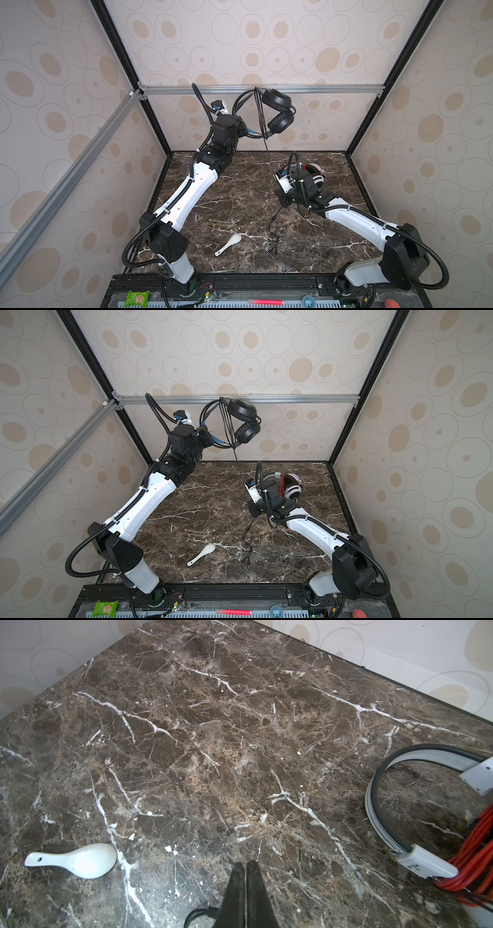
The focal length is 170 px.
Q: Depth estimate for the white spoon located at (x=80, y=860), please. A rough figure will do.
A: 9 inches
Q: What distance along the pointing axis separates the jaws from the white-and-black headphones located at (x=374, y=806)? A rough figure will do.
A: 5 inches
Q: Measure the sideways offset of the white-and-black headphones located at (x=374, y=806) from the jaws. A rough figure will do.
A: Right 7 inches
